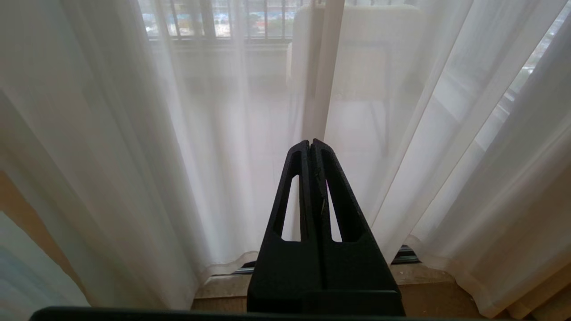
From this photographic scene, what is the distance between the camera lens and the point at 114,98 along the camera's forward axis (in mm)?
462

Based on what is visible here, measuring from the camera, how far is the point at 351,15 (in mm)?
398

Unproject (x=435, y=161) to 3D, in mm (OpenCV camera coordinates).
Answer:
(333, -1, 644)

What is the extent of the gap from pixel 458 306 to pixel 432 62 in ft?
2.838

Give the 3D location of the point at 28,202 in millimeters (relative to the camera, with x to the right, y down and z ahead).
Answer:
(-396, 62, 441)

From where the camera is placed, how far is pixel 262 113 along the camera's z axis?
1.698 ft

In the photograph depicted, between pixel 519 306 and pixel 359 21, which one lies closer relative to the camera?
pixel 359 21

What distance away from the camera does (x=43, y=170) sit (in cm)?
44.2

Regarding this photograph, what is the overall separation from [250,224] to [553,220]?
75.4 centimetres

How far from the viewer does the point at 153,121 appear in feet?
1.667

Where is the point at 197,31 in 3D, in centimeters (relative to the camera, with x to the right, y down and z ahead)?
(-13.0, -19.0, 42.0)

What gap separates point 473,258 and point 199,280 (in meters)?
0.848

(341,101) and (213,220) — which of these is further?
(213,220)

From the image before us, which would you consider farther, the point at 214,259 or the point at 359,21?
the point at 214,259

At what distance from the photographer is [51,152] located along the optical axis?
0.435 m

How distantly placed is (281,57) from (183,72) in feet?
0.520

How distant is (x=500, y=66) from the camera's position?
0.500 metres

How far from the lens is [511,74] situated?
1.630ft

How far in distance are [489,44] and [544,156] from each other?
0.304 meters

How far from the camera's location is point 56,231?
19.48 inches

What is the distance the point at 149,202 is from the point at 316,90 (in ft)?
1.344
